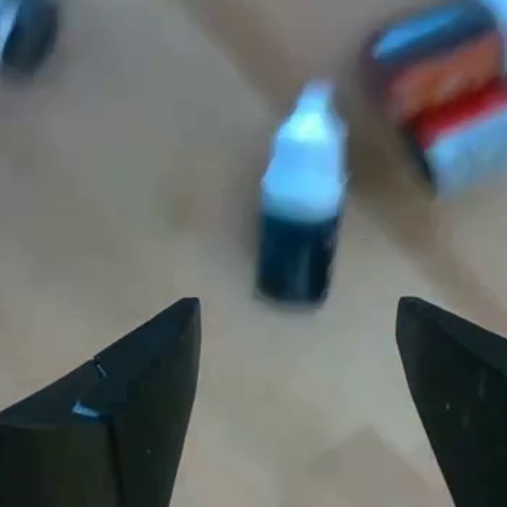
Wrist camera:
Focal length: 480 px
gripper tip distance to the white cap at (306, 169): 1.4 inches.
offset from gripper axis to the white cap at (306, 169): Left by 0.1 inches; up by 1.4 inches.
